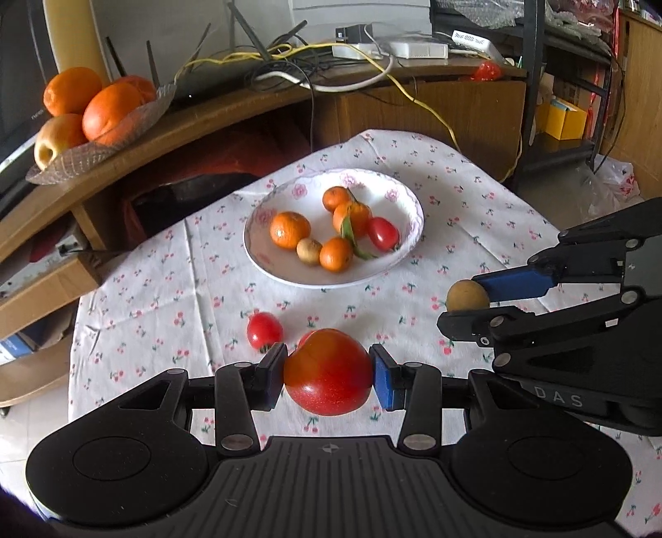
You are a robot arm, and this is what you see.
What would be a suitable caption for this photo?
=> Two black robot grippers work over a flowered tablecloth set with a plate of small fruit and tomatoes.
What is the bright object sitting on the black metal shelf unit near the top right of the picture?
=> It is a yellow box.
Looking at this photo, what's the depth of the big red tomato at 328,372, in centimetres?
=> 12.2 cm.
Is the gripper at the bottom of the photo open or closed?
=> It is partly open, with its jaws apart on either side of a round red item.
